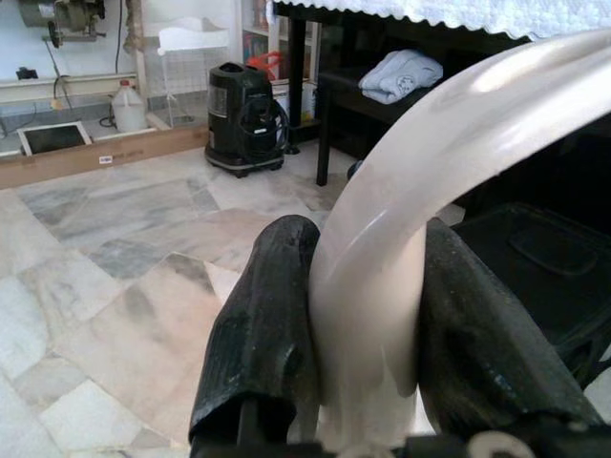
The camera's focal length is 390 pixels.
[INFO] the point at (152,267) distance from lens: 110.1cm
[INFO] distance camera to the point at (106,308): 96.6cm
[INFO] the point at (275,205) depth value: 142.5cm
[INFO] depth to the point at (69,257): 111.1cm
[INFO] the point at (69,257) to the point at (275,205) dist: 68.2cm
